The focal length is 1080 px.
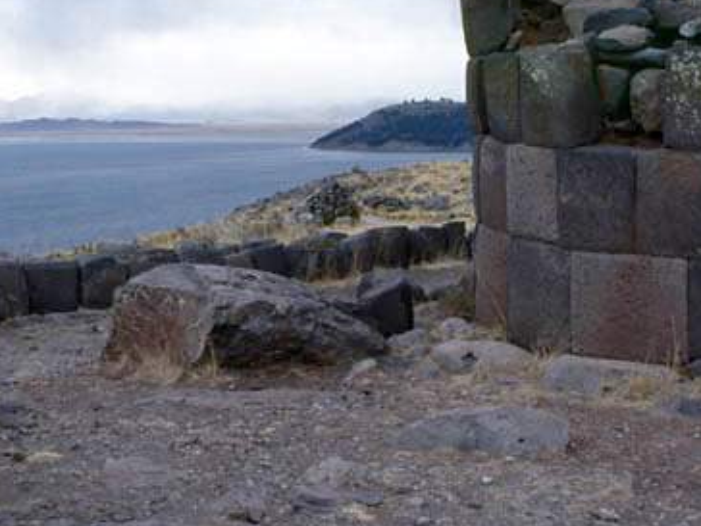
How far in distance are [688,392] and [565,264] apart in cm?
150

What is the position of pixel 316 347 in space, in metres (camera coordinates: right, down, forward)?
(-0.27, 0.68, 8.79)

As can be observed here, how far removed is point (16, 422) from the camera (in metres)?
7.52

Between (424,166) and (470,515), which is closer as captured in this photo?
(470,515)

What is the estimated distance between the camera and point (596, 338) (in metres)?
8.50

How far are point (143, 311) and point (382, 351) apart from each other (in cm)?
200

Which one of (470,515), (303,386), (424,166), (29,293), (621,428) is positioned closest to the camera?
(470,515)

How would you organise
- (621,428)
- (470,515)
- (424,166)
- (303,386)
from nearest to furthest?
(470,515)
(621,428)
(303,386)
(424,166)

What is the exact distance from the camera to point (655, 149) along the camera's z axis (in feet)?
26.9

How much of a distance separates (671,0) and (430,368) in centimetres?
370

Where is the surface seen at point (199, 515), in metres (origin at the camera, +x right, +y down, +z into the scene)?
(-0.77, 1.28, 5.61)

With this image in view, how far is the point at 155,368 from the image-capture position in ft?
28.4

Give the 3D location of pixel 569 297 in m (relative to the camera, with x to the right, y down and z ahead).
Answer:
(1.76, 0.28, 8.66)

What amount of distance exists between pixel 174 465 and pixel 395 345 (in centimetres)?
341

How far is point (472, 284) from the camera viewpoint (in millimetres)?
10737

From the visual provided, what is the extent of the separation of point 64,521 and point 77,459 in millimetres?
1178

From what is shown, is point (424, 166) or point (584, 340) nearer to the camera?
point (584, 340)

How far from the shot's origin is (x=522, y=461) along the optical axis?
6.30m

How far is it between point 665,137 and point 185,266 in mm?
4063

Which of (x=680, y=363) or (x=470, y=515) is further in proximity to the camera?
(x=680, y=363)

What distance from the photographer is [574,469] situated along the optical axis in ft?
20.2

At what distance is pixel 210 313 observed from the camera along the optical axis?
27.8 feet

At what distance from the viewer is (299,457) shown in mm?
6599
